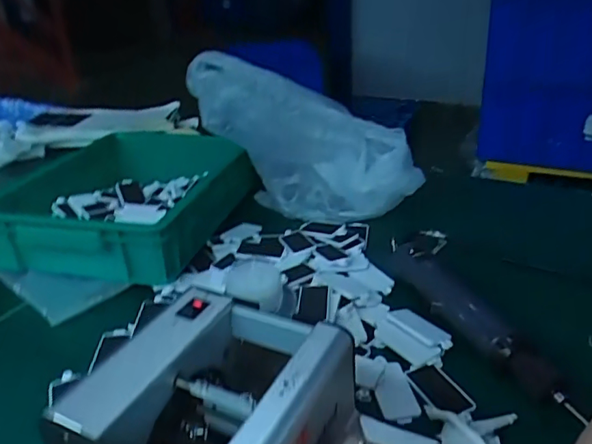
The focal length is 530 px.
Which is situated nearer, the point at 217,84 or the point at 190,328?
the point at 190,328

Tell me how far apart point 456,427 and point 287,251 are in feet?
1.043

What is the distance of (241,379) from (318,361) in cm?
8.6

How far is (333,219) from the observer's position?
71.3 cm

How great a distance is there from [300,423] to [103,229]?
0.379 meters

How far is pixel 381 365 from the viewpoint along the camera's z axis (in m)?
0.476

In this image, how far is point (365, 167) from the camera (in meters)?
0.686

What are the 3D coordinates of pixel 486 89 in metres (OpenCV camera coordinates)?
(0.934, -0.652, 2.575)

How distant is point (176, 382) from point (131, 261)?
0.306 metres

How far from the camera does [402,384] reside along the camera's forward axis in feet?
1.501

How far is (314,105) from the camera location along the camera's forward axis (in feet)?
2.152

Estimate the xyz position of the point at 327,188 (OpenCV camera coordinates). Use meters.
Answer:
(0.044, -0.047, 0.725)

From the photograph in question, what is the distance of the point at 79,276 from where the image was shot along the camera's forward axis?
0.628m

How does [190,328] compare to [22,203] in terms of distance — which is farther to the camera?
[22,203]

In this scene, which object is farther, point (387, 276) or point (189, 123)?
point (189, 123)

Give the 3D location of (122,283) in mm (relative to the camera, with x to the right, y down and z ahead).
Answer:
(-201, 71, 607)

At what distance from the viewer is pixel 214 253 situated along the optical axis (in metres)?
0.664

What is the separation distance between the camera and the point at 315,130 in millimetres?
671

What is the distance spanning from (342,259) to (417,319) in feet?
0.395

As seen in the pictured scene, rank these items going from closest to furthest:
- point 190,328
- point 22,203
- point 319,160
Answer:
point 190,328, point 22,203, point 319,160

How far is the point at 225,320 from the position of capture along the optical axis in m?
0.344

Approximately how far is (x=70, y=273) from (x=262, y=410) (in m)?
0.443

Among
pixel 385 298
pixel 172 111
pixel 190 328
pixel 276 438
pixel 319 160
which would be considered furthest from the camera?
pixel 172 111
